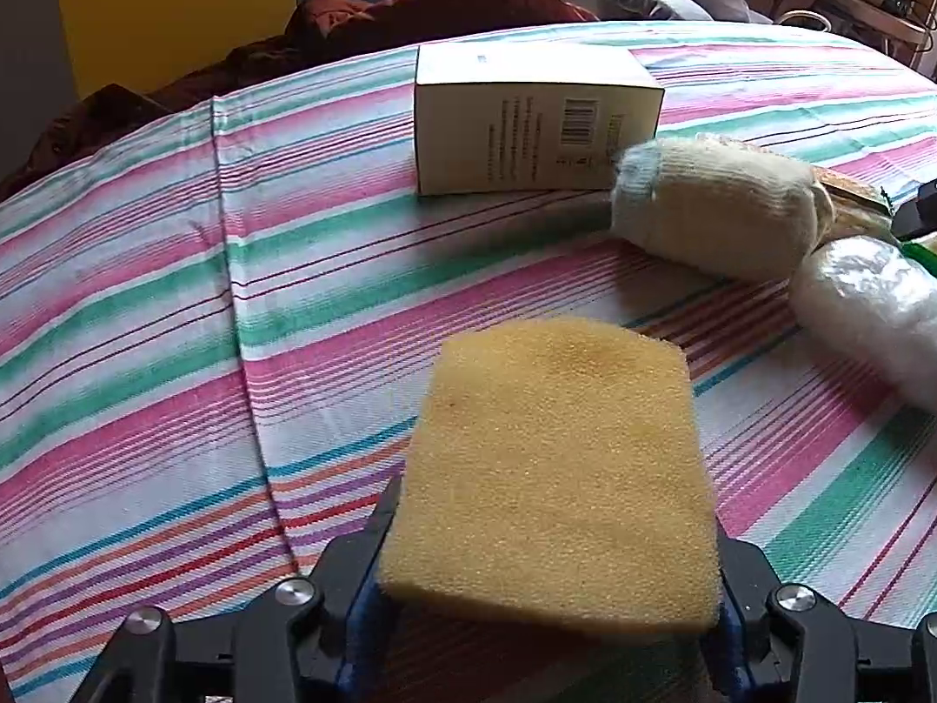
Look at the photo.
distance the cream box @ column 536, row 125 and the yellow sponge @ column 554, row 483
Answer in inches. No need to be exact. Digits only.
6

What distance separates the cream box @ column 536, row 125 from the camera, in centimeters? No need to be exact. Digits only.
19

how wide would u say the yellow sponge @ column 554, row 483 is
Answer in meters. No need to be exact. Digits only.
0.05

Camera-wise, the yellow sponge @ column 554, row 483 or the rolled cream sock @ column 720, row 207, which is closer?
yellow sponge

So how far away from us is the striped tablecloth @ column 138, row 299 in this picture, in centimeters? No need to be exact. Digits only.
16

